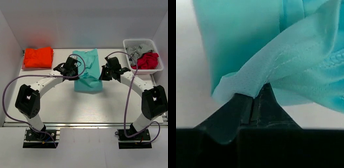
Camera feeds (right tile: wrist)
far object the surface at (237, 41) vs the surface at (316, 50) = surface at (237, 41)
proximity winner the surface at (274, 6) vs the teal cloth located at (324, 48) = teal cloth located at (324, 48)
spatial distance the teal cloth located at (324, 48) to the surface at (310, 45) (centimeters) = 0.8
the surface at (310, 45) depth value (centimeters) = 13.9
